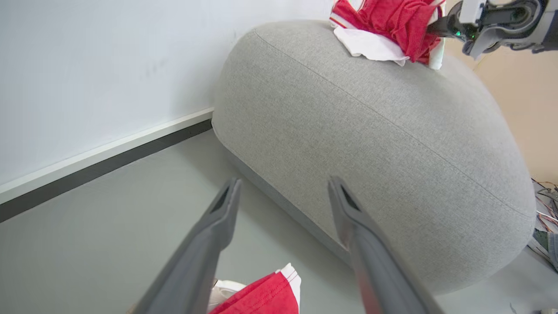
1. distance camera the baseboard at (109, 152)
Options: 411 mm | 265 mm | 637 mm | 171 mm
411 mm
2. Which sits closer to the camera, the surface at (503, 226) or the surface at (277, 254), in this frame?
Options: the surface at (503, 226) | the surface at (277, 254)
the surface at (503, 226)
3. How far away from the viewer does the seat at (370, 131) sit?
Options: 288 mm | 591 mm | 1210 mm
288 mm
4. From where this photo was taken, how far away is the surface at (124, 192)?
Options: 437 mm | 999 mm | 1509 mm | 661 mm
437 mm
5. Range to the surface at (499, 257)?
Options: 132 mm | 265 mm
265 mm
